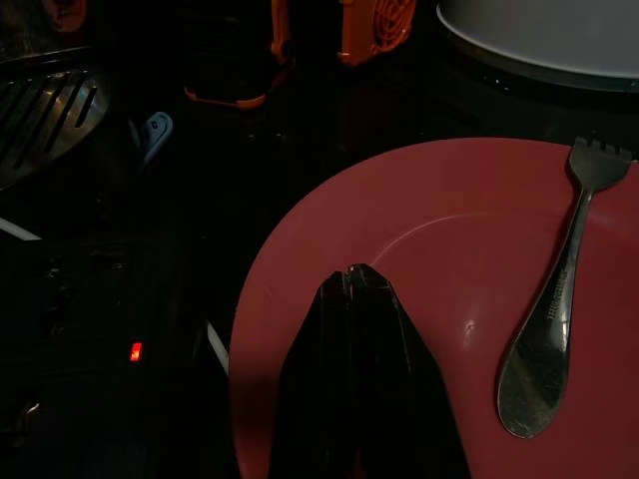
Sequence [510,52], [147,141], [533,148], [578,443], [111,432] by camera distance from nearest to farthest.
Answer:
[111,432]
[578,443]
[533,148]
[147,141]
[510,52]

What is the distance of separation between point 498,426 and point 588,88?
0.255 metres

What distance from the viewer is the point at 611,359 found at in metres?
0.136

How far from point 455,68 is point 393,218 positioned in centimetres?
18.8

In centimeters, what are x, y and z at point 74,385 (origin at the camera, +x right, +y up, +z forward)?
(-6.6, -3.9, 10.6)

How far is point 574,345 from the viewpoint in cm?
14.0

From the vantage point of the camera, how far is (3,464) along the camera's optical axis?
0.306 ft

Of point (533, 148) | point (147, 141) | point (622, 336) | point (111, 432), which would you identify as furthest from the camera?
point (147, 141)

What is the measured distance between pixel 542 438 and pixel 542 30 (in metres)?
0.259

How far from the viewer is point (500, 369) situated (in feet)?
0.442

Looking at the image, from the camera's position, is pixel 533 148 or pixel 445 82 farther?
pixel 445 82

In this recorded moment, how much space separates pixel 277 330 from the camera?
0.440 ft

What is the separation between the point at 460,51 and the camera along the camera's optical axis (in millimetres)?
322

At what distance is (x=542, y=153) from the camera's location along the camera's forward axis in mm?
192

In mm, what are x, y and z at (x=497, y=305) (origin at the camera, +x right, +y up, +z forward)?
(65, -26, 151)

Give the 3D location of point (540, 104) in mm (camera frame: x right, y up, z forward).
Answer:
(145, 88, 269)

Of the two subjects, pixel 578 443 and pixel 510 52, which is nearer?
pixel 578 443

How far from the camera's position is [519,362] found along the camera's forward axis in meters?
0.133

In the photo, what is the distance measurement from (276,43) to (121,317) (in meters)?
0.202

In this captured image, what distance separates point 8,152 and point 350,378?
0.182 m

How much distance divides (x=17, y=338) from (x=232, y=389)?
6.3cm

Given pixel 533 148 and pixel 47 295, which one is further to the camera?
pixel 533 148

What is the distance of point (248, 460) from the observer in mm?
106
